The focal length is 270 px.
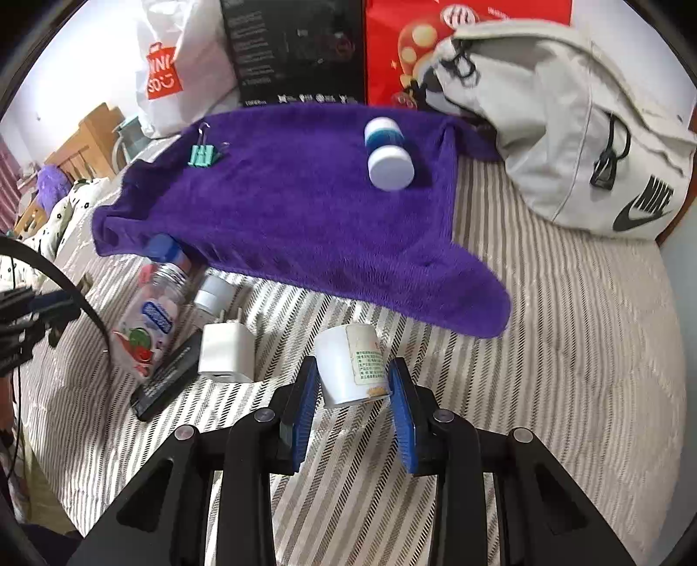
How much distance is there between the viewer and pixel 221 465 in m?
0.063

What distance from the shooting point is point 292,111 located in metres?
0.252

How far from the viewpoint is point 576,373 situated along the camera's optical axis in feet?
0.428

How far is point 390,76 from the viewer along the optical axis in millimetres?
235

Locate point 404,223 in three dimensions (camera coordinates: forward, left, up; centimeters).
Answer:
(18.9, -3.6, 5.3)

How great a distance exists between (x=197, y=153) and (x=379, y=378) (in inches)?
12.60

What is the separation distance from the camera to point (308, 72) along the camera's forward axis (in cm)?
26.7

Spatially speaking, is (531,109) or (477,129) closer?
(531,109)

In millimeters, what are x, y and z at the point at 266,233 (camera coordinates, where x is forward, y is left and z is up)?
(192, 67, 48)

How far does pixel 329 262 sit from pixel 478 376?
0.346ft

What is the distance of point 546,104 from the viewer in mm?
124

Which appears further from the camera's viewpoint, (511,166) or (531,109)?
(511,166)

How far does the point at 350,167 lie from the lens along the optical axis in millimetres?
226

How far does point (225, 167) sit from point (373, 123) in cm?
16.4

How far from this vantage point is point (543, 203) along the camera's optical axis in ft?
0.609

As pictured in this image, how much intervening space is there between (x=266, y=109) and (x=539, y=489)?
38.6 cm

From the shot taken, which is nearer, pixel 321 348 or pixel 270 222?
pixel 321 348

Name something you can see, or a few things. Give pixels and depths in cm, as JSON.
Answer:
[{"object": "white bottle", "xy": [351, 365], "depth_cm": 10.4}]
